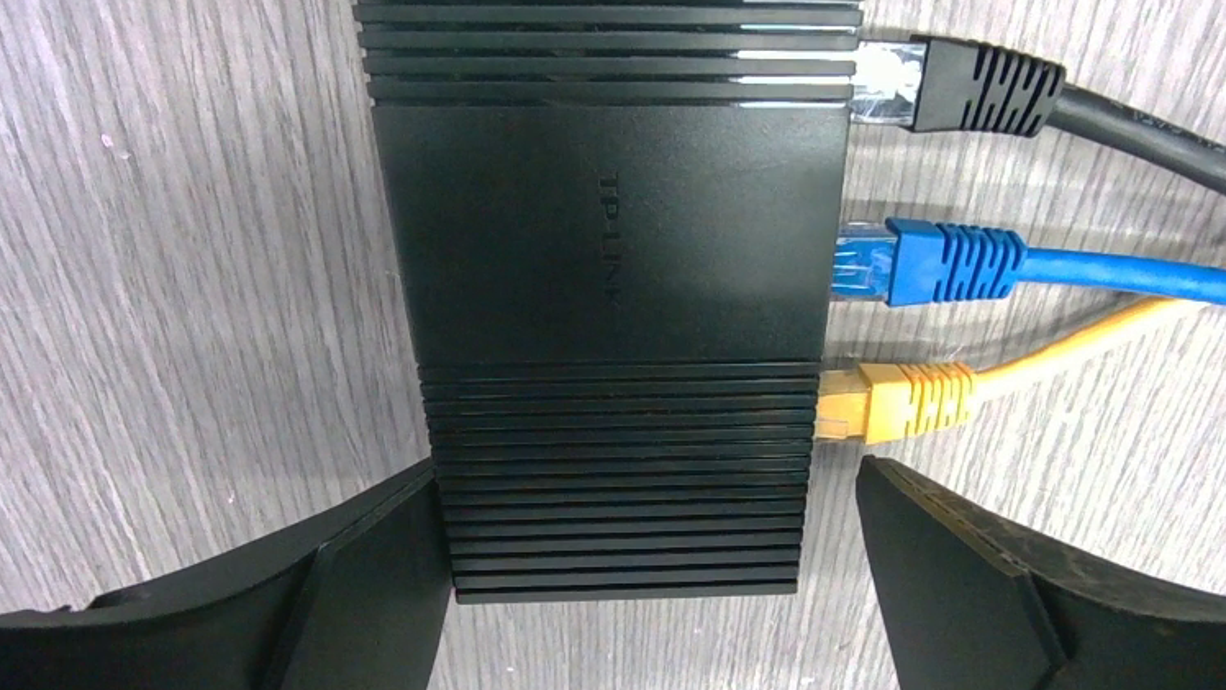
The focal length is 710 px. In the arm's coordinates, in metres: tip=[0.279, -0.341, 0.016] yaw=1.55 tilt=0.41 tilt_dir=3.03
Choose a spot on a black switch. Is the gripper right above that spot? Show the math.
Black switch: at (612, 310)
Spot straight below the gripper: (659, 465)
Gap right in the picture ≈ -0.008 m
Gap up in the picture ≈ 0.045 m
Picture right, in the arm's axes = (cos(yaw), sin(yaw)) = (cos(1.55), sin(1.55)) = (0.021, 1.000)
Picture up, in the arm's axes = (-sin(yaw), cos(yaw)) = (-1.000, 0.021)
Move = gap right * picture right + gap up * picture up = -0.008 * (0.021, 1.000) + 0.045 * (-1.000, 0.021) = (-0.045, -0.007) m
New position = tip + move = (0.279, -0.341) + (-0.045, -0.007) = (0.234, -0.348) m
Length of the move = sqrt((-0.045)^2 + (-0.007)^2) = 0.046 m
Lined up (within 0.02 m)? 0.046 >= 0.02, so no
